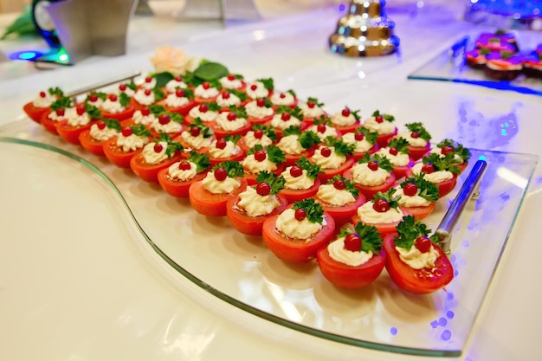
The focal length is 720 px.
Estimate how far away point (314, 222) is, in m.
0.523
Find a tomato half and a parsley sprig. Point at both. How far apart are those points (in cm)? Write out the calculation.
Tomato half: pixel (296, 244), depth ≈ 51.2 cm
Parsley sprig: pixel (365, 237), depth ≈ 50.0 cm
Gap in the image plane ≈ 4.8 cm
Depth gap = 51.2 - 50.0 = 1.2 cm
Straight-line distance = √(gap in the image plane² + depth gap²) = √(4.8² + 1.2²) = 4.9 cm
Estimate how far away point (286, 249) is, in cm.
51.5
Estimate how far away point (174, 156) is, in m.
0.654
